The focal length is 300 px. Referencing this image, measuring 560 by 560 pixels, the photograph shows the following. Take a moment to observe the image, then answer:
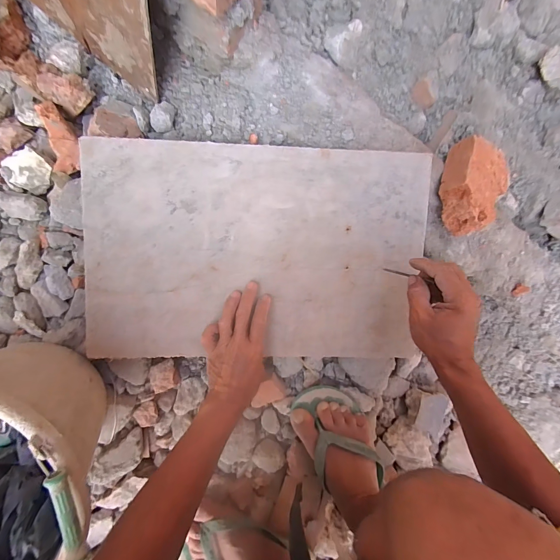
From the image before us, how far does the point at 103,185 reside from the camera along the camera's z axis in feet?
1.248

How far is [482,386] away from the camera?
328 millimetres

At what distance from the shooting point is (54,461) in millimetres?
265

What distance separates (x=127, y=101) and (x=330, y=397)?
541 mm

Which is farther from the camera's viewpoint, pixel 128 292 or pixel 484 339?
pixel 484 339

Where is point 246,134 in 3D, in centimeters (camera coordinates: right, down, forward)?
(-4.9, -20.6, 41.0)

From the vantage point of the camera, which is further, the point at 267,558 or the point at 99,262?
the point at 267,558

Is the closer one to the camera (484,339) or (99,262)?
(99,262)

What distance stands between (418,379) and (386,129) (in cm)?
41.9

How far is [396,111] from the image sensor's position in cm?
45.5

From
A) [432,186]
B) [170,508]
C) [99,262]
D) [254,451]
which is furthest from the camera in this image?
[254,451]

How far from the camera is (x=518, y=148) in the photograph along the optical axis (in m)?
0.482

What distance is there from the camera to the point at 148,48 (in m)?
0.316

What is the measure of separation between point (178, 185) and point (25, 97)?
0.261 metres

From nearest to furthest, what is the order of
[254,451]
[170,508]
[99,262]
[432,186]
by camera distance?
[170,508] → [99,262] → [432,186] → [254,451]

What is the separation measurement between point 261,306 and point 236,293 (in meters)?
0.040

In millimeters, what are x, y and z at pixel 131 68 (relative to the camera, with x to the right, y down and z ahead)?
(-192, -273, 365)

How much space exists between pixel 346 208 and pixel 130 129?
31.9cm

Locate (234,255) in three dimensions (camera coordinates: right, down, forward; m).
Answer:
(-0.065, -0.036, 0.419)

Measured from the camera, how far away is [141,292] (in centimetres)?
41.1

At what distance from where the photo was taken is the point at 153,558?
0.911 ft

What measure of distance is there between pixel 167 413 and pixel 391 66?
0.640 m

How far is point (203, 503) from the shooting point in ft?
1.618
